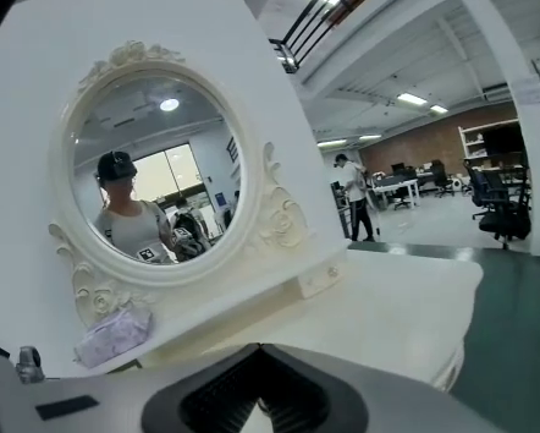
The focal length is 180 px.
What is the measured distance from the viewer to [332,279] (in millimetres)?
426

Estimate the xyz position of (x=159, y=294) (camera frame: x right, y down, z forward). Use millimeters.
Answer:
(-264, 176, 369)

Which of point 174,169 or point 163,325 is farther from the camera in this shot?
point 174,169

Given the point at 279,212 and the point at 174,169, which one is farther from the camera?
the point at 174,169

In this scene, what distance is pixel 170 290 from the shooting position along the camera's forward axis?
37.9 centimetres

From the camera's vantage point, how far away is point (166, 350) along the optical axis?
0.340 meters

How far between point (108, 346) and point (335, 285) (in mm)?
520

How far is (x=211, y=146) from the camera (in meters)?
5.210

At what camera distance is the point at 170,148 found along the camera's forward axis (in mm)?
4780

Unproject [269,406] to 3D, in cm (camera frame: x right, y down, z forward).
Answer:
(0.1, 10.7, 7.1)

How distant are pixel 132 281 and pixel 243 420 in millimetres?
405

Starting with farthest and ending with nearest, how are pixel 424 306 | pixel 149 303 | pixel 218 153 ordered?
pixel 218 153, pixel 149 303, pixel 424 306

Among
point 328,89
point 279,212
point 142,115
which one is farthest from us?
point 142,115

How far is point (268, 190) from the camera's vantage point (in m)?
0.506

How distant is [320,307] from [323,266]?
0.331 ft

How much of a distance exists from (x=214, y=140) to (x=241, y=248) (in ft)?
18.261

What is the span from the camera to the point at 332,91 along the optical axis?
2.837 m

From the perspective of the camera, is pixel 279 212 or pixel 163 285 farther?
pixel 279 212

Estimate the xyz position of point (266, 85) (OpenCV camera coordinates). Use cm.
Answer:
(-0.7, -44.1, 57.4)

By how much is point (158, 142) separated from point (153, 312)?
18.109 ft

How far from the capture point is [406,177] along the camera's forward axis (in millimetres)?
4382

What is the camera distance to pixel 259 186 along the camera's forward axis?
0.495 metres

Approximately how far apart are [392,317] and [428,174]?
5.783m
